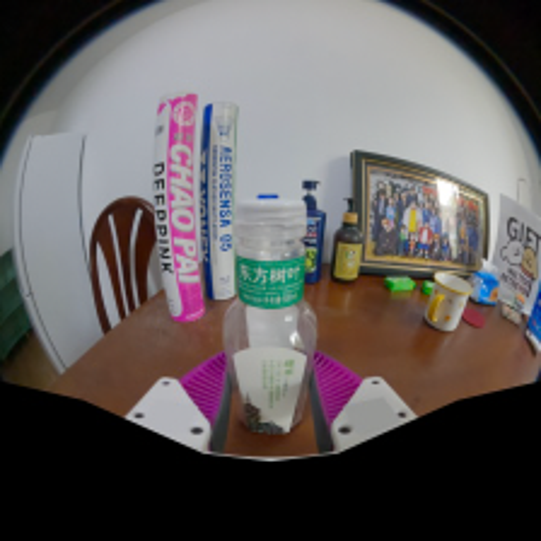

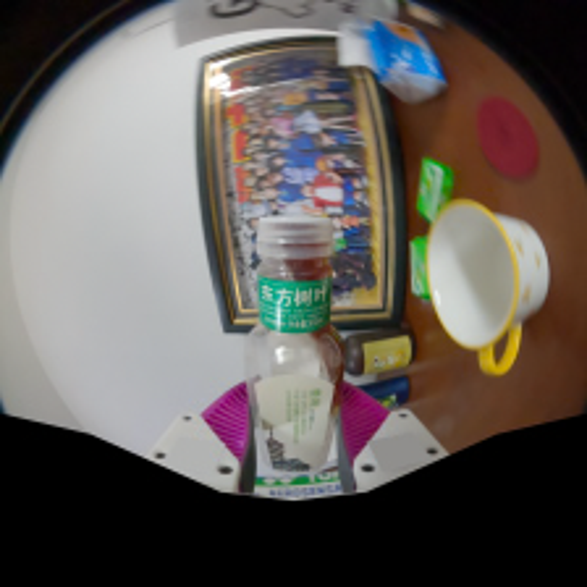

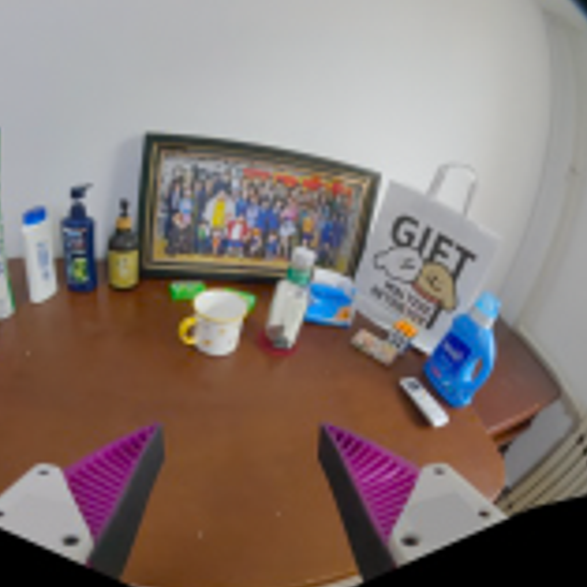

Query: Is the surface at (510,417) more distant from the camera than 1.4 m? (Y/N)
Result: N.
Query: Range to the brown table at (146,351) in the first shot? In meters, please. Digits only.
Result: 0.256
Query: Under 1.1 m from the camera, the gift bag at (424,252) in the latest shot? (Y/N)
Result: Y.
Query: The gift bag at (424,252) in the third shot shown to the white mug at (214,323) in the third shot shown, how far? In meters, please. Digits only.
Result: 0.495
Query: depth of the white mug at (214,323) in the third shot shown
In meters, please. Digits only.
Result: 0.530
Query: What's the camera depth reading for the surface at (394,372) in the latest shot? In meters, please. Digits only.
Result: 0.683
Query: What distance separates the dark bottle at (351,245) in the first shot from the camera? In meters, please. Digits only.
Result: 0.454
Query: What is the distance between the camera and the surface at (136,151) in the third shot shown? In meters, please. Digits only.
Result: 0.648
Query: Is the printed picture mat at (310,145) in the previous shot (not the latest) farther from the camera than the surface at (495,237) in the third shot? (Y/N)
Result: N.
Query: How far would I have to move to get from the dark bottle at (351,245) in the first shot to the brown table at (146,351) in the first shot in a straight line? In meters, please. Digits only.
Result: 0.454
